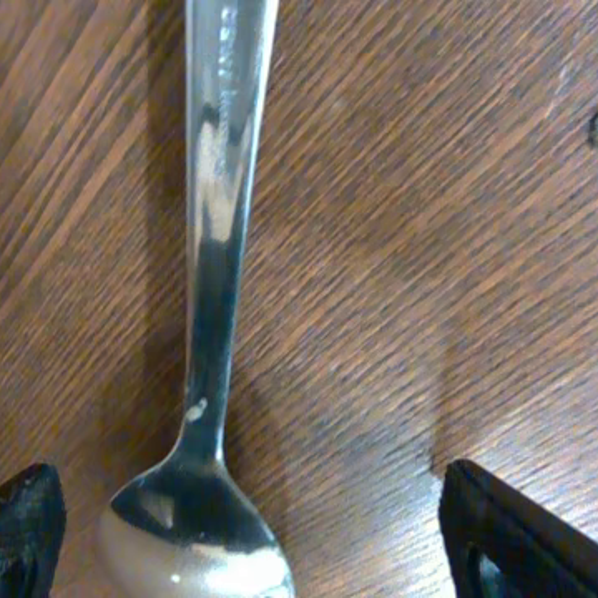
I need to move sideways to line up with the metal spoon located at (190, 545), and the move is 0.01 meters to the left.
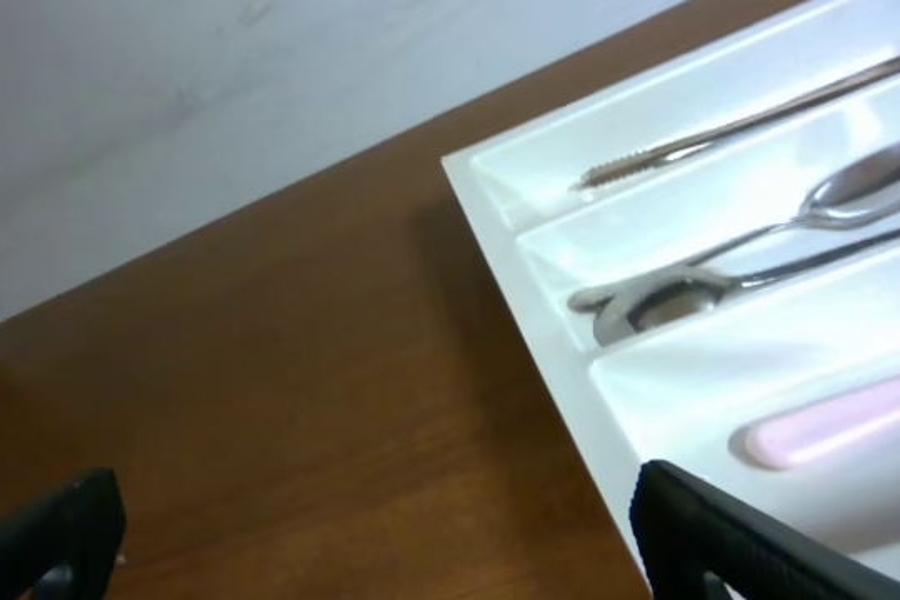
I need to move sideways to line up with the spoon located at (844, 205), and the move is 0.24 meters to the right.
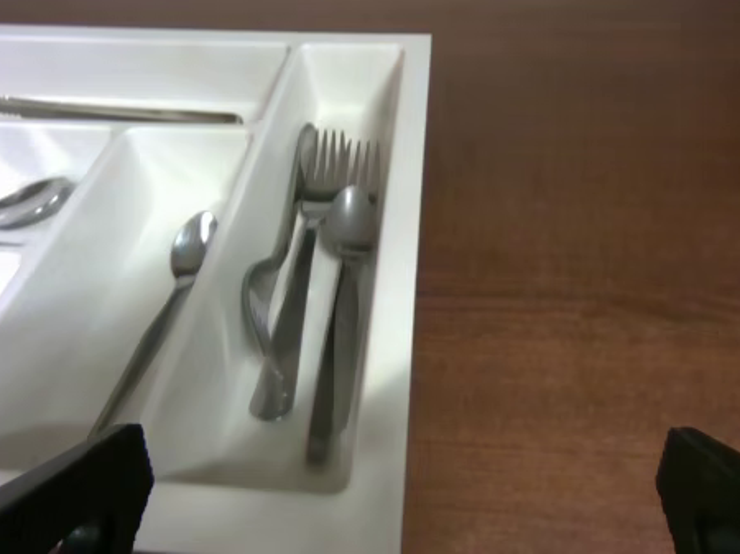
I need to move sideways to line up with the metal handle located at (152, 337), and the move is 0.13 meters to the left.
